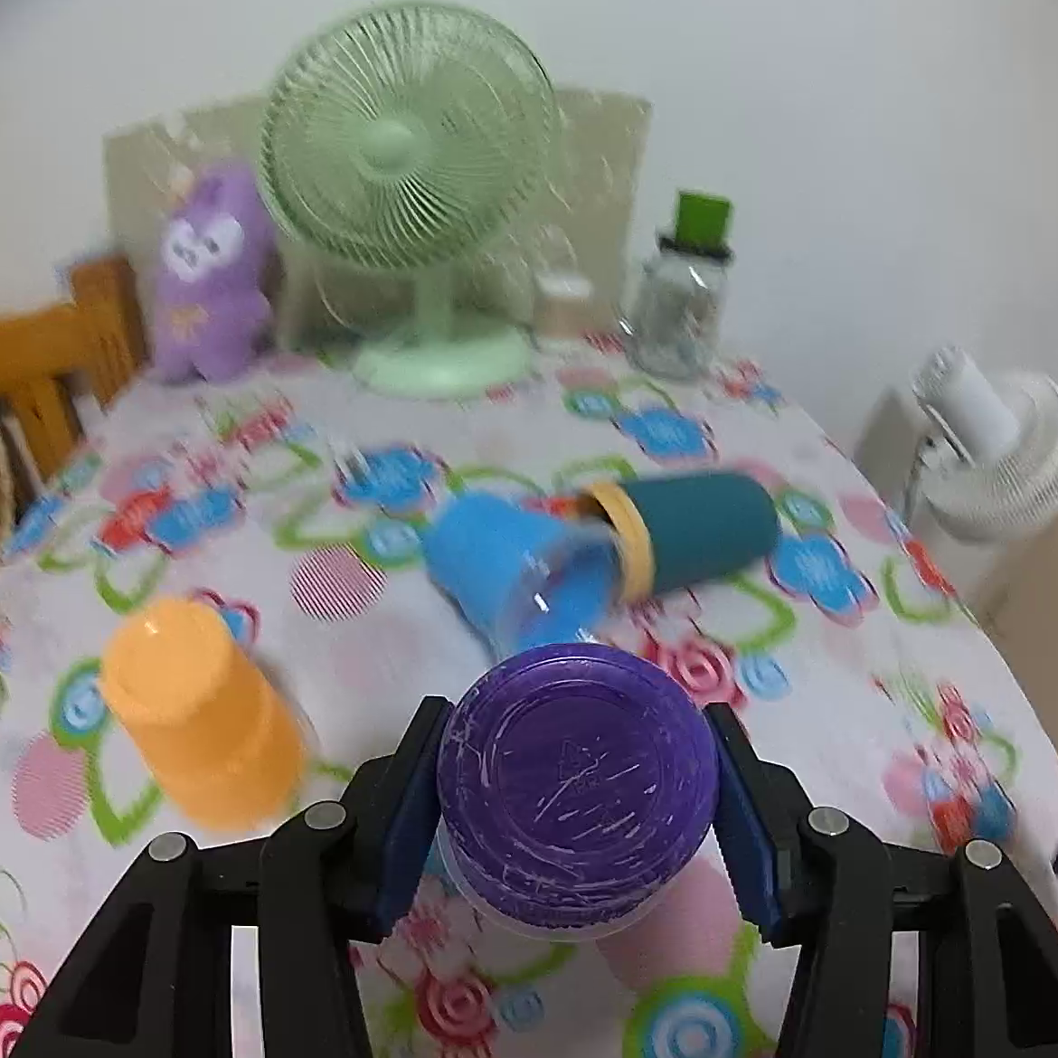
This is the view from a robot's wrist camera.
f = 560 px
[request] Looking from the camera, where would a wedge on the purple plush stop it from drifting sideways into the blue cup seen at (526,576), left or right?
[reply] right
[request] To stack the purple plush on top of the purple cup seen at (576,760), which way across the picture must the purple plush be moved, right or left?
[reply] right
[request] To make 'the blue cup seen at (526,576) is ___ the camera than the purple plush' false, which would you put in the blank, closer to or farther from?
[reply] farther from
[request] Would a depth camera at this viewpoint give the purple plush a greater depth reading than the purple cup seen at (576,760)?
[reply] yes
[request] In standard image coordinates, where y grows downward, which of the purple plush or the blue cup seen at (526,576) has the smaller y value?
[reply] the purple plush
